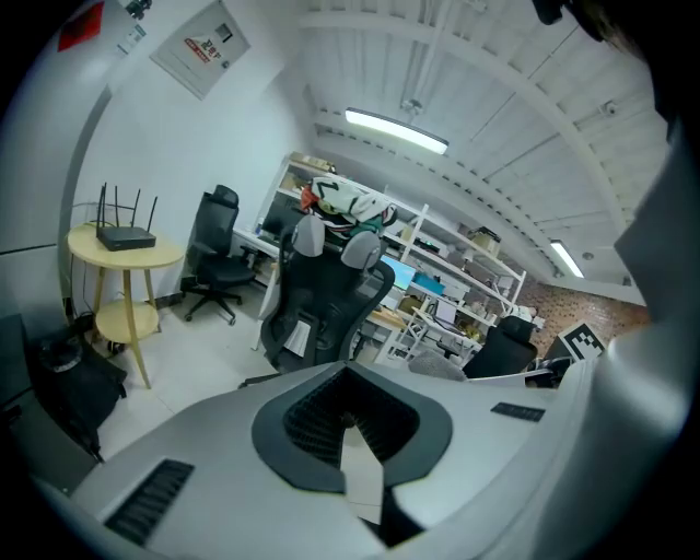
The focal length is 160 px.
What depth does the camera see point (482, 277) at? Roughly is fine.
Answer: 2.44m
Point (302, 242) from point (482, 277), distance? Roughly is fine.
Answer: 3.22m
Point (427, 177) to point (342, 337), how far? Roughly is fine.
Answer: 3.06m
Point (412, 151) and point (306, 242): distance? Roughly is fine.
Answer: 2.90m
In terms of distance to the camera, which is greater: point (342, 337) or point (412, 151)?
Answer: Point (412, 151)
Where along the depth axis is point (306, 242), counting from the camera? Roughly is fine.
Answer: 0.47m
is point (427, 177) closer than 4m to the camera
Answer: Yes
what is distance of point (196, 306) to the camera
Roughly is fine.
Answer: 1.11m
